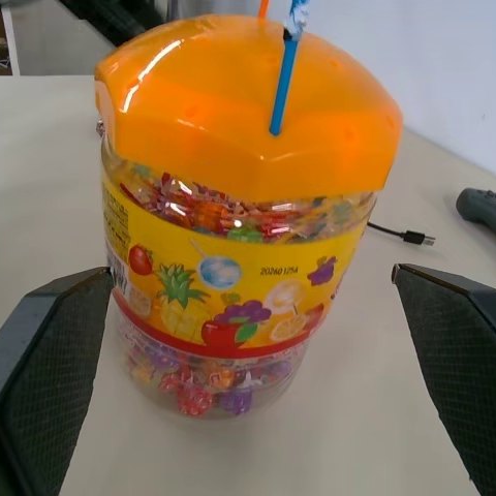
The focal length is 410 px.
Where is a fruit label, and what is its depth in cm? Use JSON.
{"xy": [223, 295], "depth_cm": 16.4}
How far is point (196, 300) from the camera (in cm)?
16.8
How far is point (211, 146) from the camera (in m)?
0.126
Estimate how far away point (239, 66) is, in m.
0.133
